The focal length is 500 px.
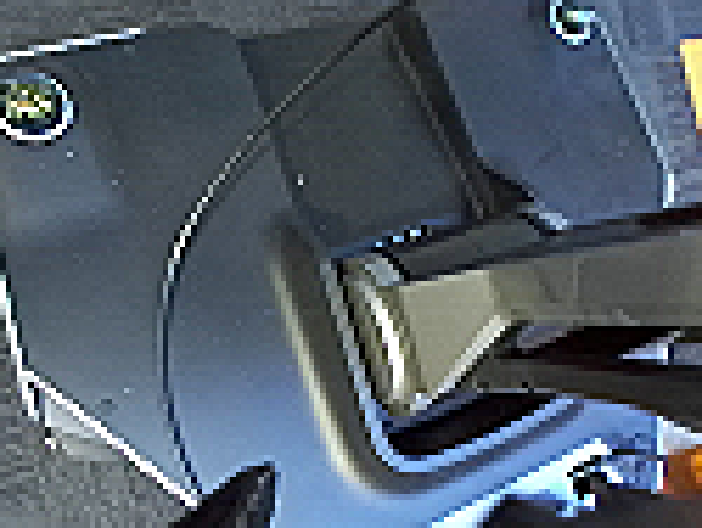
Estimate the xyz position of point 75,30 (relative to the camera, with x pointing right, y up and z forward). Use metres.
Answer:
(-0.361, 0.306, 0.656)

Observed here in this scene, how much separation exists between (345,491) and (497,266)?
0.754ft

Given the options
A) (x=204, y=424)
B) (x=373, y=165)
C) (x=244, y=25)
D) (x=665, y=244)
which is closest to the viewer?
(x=665, y=244)

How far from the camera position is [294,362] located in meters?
0.39

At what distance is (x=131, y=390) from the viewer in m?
0.36

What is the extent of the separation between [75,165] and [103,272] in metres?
0.09

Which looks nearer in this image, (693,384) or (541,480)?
(693,384)

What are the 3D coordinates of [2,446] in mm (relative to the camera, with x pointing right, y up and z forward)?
(-415, -218, 579)

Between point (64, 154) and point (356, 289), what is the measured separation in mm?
247

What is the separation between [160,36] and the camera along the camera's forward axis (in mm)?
430

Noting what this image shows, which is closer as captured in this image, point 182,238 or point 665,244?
point 665,244

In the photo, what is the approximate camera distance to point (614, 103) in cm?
57.2

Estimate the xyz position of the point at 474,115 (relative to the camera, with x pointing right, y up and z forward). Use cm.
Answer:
(12.3, 14.9, 51.1)

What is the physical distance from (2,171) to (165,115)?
12.8 cm

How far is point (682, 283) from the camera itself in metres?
0.17

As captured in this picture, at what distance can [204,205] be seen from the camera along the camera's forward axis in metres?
0.40

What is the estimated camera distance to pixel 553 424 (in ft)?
1.48

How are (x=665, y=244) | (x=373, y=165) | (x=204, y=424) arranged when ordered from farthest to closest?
(x=373, y=165) → (x=204, y=424) → (x=665, y=244)

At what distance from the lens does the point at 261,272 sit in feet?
1.33

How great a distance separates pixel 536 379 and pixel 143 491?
56.4 cm

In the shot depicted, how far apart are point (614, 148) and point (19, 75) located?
567 millimetres

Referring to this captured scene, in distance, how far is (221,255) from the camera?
0.40 metres

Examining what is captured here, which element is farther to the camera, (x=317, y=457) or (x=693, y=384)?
(x=317, y=457)
